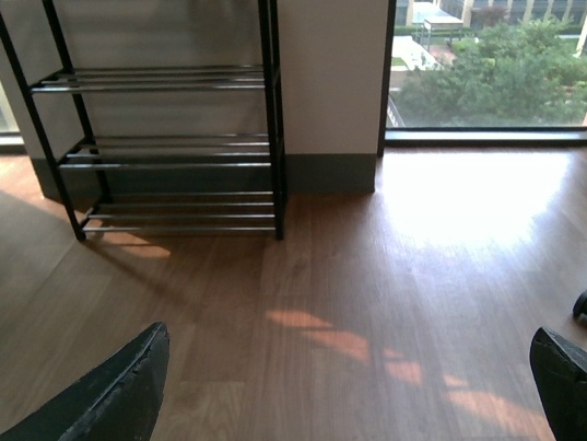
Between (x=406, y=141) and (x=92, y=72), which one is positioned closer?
(x=92, y=72)

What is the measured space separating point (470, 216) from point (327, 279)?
1.489 feet

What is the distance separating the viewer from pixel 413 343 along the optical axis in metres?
0.743

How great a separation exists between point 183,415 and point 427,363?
0.397 metres

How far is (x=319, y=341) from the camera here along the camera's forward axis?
2.478 feet

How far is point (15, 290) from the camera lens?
909 mm

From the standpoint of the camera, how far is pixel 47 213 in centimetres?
117.5

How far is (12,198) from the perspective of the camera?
125.5cm

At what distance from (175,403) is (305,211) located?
23.92 inches

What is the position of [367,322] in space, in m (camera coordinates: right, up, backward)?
(0.138, -0.188, -0.791)

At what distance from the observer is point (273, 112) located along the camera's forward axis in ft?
3.049

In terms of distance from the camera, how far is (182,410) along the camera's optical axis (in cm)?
65.1

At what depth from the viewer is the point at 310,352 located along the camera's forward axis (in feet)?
2.418

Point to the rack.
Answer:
[152, 79]

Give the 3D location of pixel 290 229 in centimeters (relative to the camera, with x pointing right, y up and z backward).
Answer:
(-0.7, -2.3, -107.7)

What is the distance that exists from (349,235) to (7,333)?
2.351ft

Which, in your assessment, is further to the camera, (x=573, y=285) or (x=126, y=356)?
(x=573, y=285)

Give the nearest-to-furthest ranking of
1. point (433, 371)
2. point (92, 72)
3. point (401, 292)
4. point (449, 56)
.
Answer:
point (433, 371), point (401, 292), point (92, 72), point (449, 56)
